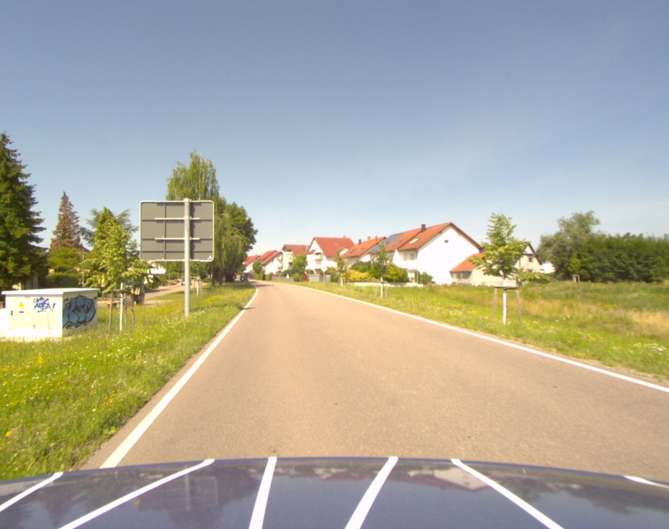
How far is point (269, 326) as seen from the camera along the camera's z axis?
11530mm

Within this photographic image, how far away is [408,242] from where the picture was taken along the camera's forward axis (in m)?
67.7

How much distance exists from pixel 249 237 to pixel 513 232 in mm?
43420

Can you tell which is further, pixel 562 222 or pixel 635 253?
pixel 562 222

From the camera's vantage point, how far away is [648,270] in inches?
2611

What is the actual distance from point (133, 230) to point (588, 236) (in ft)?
274

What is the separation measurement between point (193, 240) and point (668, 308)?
1613 inches

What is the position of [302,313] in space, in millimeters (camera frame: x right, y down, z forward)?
(-1578, 2151, 15641)

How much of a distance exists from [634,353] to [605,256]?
58865mm

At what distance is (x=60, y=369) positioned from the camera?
5.08 meters

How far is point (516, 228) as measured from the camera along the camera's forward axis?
13.4m

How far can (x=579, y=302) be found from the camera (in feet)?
122

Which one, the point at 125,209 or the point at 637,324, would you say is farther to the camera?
the point at 125,209

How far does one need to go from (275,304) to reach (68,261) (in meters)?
31.6

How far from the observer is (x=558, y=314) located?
31104 millimetres

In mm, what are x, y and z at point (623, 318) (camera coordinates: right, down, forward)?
(19224, 3802, 28291)

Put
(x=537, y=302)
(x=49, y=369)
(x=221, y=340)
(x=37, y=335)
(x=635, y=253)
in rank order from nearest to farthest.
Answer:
1. (x=49, y=369)
2. (x=221, y=340)
3. (x=37, y=335)
4. (x=537, y=302)
5. (x=635, y=253)

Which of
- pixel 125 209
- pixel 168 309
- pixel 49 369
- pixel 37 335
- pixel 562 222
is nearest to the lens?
pixel 49 369

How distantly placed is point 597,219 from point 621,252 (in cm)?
1626

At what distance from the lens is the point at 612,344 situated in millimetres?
21599

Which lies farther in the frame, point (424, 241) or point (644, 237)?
point (644, 237)

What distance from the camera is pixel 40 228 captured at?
26071mm

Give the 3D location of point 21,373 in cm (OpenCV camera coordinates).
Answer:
(-529, 183, 510)
